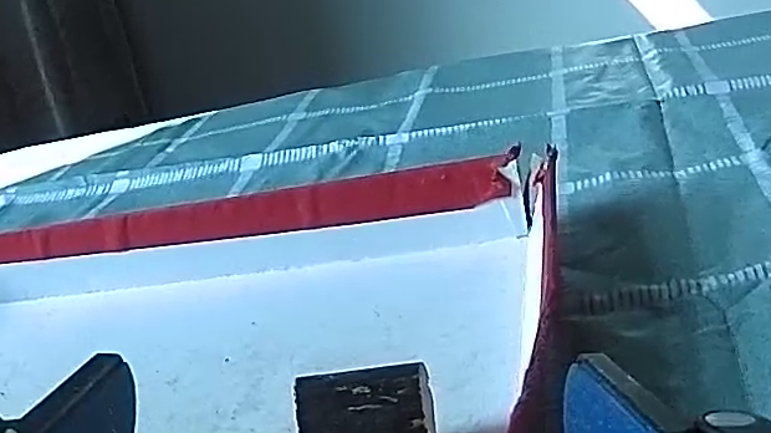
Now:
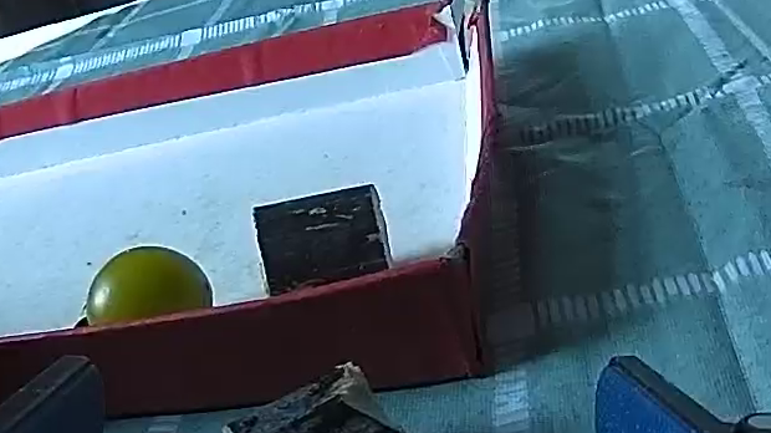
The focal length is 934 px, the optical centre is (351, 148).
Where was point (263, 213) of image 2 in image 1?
[304, 385]
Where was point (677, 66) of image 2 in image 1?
[746, 232]
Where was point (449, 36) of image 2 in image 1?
[513, 192]
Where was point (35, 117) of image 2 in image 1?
[83, 240]
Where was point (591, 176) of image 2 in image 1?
[651, 354]
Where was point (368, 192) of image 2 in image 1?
[417, 371]
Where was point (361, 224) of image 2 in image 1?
[406, 408]
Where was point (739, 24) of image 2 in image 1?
out of view
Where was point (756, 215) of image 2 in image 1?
out of view
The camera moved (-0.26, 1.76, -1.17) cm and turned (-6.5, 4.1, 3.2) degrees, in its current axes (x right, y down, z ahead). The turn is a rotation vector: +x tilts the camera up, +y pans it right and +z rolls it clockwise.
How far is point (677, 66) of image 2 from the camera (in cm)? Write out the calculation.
Same point in image 1: (746, 232)
Lens distortion: too large to triangulate
Depth by eye ~ 33.3 cm
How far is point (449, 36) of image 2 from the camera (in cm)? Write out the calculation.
Same point in image 1: (513, 192)
Lens distortion: small
Without the rotation = (513, 192) rotated by (6.5, -4.1, -3.2) degrees = (444, 79)
Parallax in y = 79 - 36 = 43 px
Pixels from centre = 79 - 148 = -69 px
Depth = (focal length * move down - pixels from centre * move ahead) / parallax = (934 * 1.76 - (-69) * (-1.17)) / 43 = (1643.84 - 80.73) / 43 = 1563.11 / 43 = 36.4 cm
